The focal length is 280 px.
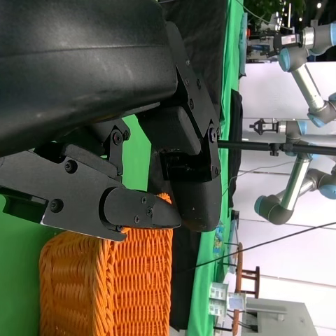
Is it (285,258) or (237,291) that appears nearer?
(237,291)

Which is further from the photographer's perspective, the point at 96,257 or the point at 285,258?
the point at 285,258

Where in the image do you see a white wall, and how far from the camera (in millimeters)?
(304,259), 2024 millimeters

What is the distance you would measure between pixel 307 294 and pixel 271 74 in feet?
5.551

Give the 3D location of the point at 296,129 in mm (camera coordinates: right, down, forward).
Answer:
(694, -206, 1447)

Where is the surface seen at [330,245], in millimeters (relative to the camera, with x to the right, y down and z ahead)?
(1218, 579, 1976)

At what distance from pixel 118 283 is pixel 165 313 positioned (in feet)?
0.267

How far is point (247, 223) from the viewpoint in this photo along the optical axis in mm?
2134

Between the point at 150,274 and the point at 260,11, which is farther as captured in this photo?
the point at 260,11

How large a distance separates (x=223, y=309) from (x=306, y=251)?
55.64 inches

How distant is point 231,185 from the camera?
1249 mm

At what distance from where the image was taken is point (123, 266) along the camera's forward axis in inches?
15.31

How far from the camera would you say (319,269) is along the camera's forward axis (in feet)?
6.547

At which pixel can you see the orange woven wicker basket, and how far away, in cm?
(106, 287), 21.0 cm

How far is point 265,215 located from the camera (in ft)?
5.180

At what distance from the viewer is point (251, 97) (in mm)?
2051

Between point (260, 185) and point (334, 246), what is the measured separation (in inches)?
28.29

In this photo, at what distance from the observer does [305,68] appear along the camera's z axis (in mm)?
1453

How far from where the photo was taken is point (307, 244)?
202.0cm
